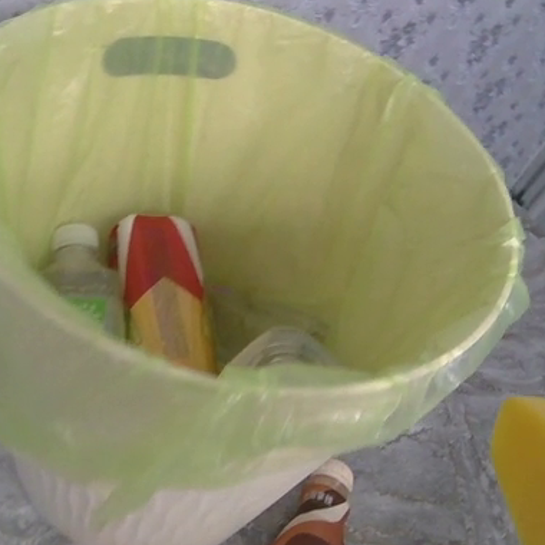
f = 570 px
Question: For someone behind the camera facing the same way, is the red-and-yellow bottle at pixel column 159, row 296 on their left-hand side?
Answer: yes

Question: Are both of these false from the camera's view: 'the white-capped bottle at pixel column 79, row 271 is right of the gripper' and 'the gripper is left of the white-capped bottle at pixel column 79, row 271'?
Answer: yes

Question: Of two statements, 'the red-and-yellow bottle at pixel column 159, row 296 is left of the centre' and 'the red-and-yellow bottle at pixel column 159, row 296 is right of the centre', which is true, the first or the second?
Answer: the first

